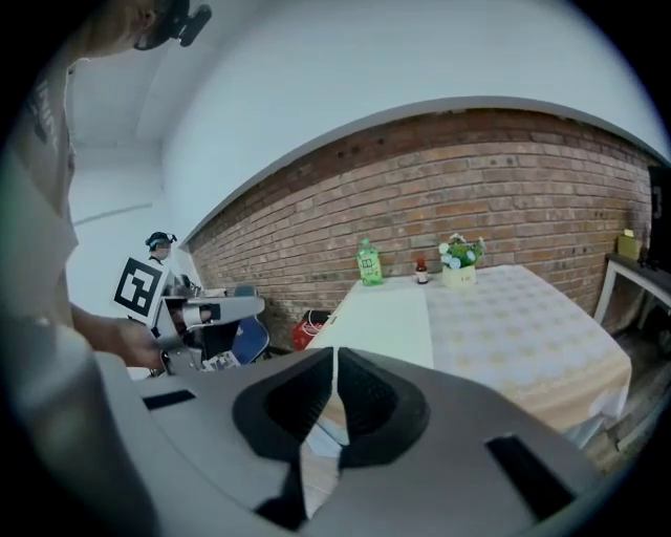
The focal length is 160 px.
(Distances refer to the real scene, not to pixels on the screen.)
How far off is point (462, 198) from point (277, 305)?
1307mm

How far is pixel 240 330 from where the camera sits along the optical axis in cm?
109.3

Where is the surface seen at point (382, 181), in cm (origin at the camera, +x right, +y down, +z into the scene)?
(19.9, -38.3, 62.5)

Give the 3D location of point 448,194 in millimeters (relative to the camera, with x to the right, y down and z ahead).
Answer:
(458, -307, 533)

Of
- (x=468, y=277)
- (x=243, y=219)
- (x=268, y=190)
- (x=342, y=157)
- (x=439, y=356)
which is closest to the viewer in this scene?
(x=439, y=356)

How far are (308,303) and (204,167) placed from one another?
129.1cm

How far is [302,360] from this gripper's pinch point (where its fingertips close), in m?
0.028

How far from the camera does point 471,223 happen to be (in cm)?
52.7

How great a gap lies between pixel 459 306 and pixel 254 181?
112.2 centimetres

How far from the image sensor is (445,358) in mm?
265

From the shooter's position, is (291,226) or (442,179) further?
(291,226)

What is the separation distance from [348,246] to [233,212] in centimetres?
96.5

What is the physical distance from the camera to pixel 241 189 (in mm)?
821

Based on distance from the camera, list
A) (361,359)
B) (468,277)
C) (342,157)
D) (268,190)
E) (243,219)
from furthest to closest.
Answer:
(243,219)
(268,190)
(342,157)
(468,277)
(361,359)

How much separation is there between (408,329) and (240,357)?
3.493 feet

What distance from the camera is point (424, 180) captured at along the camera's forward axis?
0.555 m

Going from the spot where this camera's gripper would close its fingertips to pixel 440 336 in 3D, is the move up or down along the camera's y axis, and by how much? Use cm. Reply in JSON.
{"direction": "down", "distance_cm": 10.8}

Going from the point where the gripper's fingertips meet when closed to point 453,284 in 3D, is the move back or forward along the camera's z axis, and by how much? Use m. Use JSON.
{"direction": "forward", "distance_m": 0.379}

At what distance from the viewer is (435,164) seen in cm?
51.4

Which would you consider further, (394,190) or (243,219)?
(243,219)

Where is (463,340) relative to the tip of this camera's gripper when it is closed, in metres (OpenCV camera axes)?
(0.297, 0.109, 0.178)

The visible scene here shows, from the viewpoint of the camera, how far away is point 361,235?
29.09 inches

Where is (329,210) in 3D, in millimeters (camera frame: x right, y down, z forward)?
(-34, -296, 762)

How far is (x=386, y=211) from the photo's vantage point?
0.659 m

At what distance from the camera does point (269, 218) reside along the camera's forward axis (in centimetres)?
93.2

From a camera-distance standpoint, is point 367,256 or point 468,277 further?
point 367,256

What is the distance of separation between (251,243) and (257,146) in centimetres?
66.3
